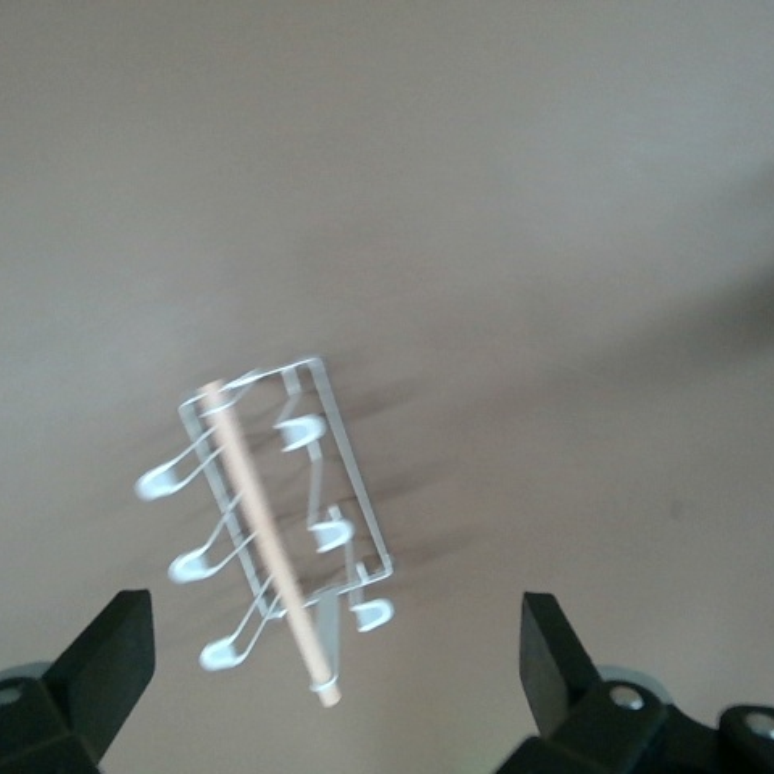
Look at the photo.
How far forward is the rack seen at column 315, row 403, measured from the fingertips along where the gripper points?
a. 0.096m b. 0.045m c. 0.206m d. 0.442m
d. 0.442m
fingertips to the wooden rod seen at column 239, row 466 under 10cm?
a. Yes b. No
b. No
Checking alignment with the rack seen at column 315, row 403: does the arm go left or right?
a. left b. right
a. left
